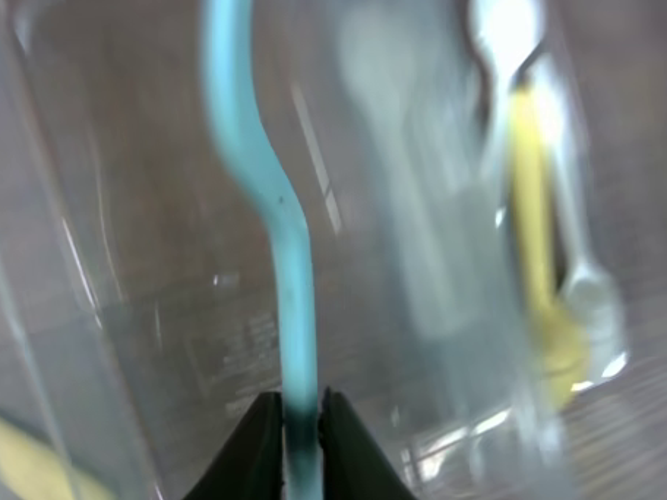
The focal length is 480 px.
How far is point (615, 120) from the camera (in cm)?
27.6
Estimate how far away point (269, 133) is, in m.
0.232
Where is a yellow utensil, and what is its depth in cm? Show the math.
Location: (558, 335)
Edge pixels: (511, 100), (570, 397)
Apparent span = √((570 − 511)² + (397 − 100)²) = 303 px
Actual span ≈ 16.5 cm
Depth = focal length × actual span / apparent span = 480 × 16.5 / 303 = 26.1 cm
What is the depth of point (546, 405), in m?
0.256
